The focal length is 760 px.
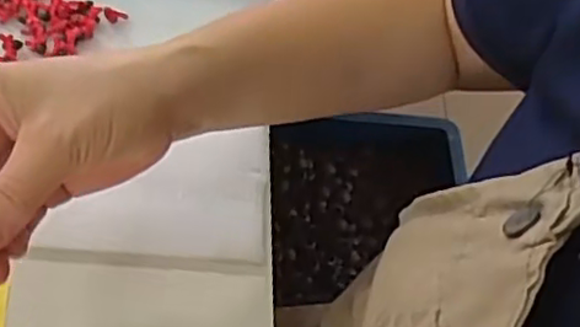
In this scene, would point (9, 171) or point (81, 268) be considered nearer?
point (9, 171)

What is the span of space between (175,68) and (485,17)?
5.34 inches

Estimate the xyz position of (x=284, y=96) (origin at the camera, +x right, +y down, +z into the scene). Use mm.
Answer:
(-3, -33, 375)

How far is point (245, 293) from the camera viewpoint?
37.7 centimetres

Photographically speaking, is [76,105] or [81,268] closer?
[76,105]

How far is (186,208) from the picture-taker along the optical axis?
0.39 m

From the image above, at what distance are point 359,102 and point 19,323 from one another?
0.21 meters

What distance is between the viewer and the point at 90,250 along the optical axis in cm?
37.0

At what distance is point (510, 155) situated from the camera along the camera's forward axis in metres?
0.28

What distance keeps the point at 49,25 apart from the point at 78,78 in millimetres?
169

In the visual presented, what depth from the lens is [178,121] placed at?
33.2 centimetres

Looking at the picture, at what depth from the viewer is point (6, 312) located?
34.3 cm

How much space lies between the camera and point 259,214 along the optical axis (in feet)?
1.33

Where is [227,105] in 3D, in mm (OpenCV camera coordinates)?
(-29, -27, 351)

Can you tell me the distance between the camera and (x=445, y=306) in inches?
10.05

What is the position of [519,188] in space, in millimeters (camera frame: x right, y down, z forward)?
(77, 9, 269)

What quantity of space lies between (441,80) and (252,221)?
0.419 feet

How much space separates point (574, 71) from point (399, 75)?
0.15 metres

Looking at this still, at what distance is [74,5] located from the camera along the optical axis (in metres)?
0.46

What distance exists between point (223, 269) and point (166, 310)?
0.04 metres
